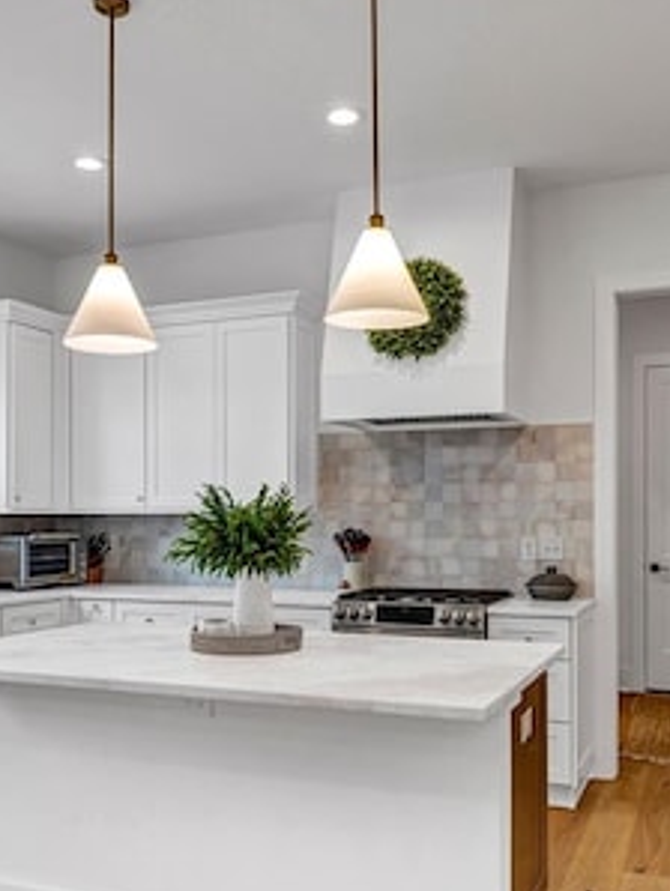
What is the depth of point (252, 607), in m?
2.71
